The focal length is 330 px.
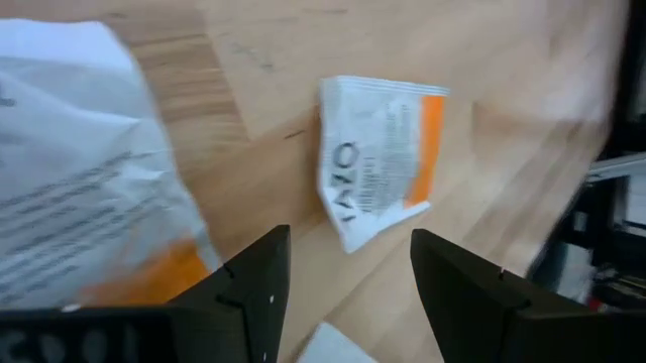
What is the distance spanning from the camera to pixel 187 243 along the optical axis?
100 mm

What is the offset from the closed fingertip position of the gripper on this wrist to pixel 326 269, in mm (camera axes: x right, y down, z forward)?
(-10, 20, 39)

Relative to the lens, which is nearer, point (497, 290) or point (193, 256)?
point (497, 290)

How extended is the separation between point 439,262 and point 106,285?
0.09 m

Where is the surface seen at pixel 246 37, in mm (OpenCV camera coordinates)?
(-24, -45, 101)

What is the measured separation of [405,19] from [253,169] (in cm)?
9.8

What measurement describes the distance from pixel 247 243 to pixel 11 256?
6.1 centimetres

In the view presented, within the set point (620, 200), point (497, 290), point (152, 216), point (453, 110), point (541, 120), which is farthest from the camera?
point (620, 200)

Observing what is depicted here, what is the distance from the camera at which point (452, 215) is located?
0.714 ft

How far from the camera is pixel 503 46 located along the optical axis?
0.693ft

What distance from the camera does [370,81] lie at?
0.14 m

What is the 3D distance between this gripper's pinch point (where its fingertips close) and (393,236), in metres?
0.07

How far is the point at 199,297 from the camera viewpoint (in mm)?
61

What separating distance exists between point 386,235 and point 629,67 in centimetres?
52.4

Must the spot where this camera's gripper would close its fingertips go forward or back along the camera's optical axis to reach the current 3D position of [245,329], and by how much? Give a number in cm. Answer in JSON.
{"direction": "back", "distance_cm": 4.7}

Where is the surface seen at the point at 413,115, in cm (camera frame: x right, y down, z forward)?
(4.2, -3.3, 15.8)

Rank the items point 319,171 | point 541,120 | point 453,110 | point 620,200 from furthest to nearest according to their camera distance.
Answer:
point 620,200
point 541,120
point 453,110
point 319,171

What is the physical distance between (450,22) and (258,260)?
160 mm

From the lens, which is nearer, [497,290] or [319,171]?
[497,290]

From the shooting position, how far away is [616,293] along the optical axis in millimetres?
578

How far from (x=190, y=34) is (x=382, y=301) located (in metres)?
0.16

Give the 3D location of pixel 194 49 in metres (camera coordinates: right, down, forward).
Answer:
(-0.037, -0.038, 0.091)

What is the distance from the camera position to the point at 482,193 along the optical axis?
241mm

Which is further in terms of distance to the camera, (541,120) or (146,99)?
(541,120)

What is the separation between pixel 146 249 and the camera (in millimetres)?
93

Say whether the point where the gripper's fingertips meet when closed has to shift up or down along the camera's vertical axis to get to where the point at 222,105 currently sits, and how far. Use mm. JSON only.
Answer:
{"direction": "up", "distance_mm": 43}

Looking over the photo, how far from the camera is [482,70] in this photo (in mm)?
200
